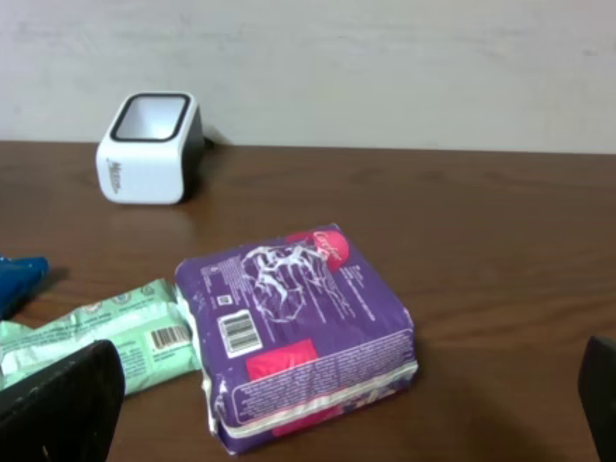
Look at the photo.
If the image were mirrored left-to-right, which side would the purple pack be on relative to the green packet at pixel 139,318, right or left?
left
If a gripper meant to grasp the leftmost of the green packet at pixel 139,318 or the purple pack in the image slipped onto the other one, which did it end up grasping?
the purple pack
